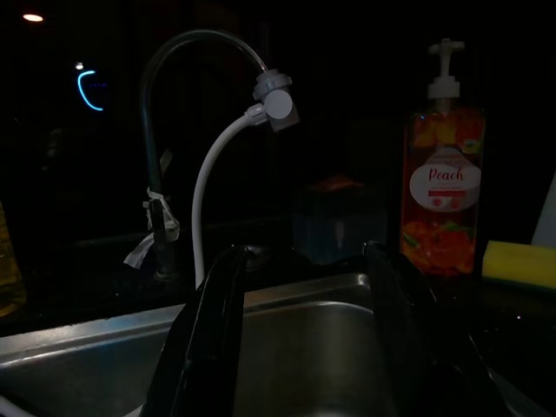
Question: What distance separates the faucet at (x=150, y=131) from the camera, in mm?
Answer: 435

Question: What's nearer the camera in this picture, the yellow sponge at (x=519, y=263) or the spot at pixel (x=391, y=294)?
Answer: spot at pixel (x=391, y=294)

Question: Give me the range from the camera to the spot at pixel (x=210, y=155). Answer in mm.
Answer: 383

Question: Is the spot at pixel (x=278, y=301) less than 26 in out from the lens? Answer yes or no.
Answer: yes

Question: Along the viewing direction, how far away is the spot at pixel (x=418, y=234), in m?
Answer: 0.456

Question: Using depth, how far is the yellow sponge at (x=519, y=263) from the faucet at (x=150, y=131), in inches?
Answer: 18.9

